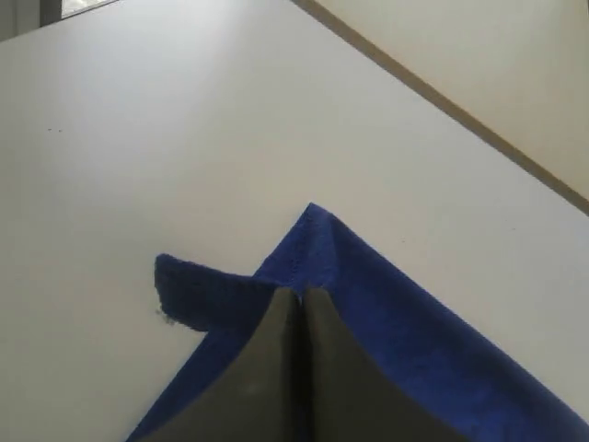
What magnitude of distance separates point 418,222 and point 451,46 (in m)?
0.436

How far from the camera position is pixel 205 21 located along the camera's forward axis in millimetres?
537

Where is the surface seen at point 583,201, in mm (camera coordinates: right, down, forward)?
(479, 1, 755)

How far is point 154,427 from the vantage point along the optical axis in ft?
0.819

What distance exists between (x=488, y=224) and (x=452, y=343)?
0.189 m

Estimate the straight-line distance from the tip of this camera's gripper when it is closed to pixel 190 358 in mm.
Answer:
188

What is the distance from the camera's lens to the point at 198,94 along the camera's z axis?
0.450 metres

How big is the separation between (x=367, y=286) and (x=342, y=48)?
38.6cm

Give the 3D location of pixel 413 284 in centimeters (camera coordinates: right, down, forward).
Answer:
(10.2, 7.1, 38.4)

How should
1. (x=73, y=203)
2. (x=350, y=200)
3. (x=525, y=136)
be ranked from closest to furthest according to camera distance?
(x=73, y=203) → (x=350, y=200) → (x=525, y=136)

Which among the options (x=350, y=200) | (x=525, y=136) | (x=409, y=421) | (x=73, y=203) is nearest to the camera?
(x=409, y=421)

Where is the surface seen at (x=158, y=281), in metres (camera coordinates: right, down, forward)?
(-0.090, 0.055, 0.307)

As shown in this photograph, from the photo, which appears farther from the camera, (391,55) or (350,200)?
(391,55)

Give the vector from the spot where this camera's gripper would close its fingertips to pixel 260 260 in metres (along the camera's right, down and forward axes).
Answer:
(-0.026, 0.014, 0.230)

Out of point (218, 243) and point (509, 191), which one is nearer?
point (218, 243)

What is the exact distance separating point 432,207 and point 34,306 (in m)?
0.372

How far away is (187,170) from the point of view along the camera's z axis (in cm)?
37.9

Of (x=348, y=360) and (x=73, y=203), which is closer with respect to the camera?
(x=348, y=360)

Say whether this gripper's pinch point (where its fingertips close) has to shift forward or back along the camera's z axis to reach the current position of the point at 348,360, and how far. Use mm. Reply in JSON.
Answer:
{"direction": "back", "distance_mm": 39}

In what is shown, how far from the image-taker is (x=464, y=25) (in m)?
0.741

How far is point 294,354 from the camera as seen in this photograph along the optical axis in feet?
0.302

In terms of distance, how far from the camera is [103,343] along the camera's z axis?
0.271 m

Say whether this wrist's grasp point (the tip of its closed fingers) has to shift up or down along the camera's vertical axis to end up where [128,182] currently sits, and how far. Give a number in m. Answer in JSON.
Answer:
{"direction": "up", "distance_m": 0.045}

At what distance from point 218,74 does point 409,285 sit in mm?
290

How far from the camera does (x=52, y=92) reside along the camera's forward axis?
37.7 centimetres

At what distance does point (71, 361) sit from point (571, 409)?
38.8cm

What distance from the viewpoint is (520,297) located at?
447 millimetres
